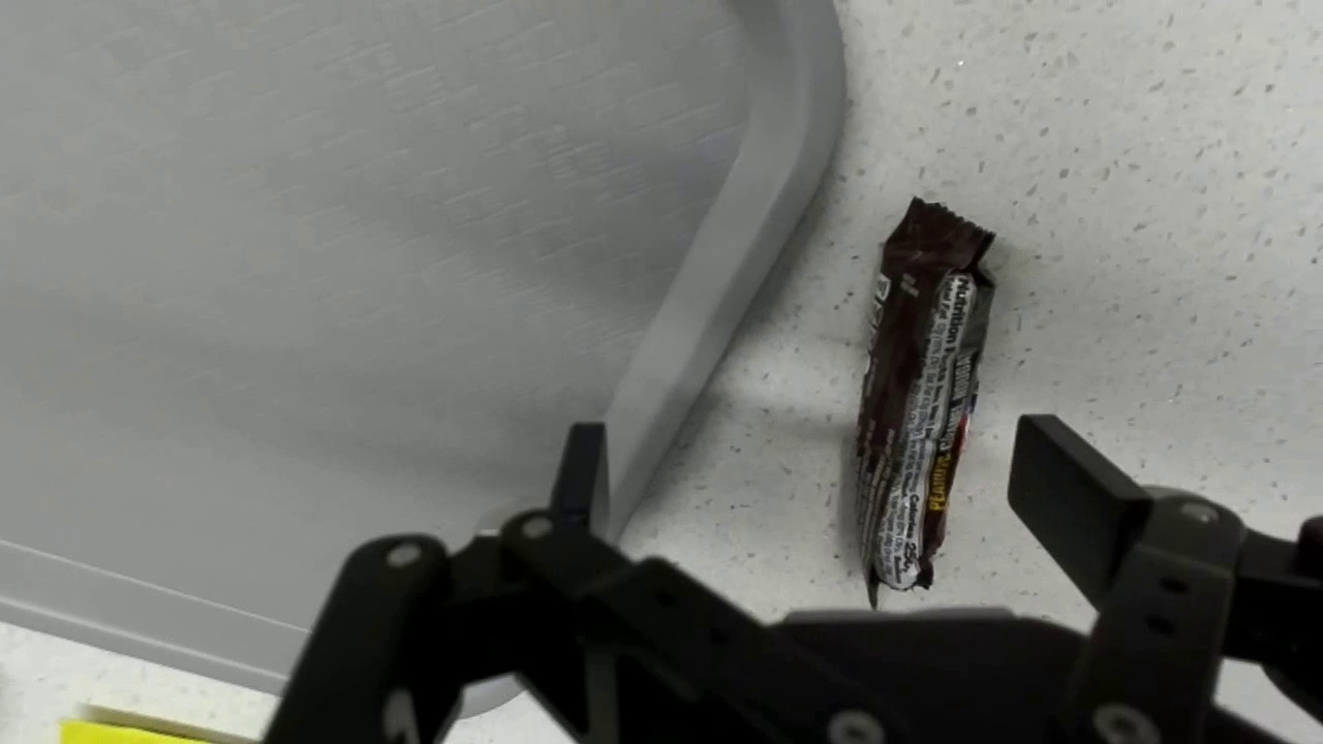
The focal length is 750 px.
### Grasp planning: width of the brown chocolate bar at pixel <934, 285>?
3.2 centimeters

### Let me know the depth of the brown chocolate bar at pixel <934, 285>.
20.3 centimeters

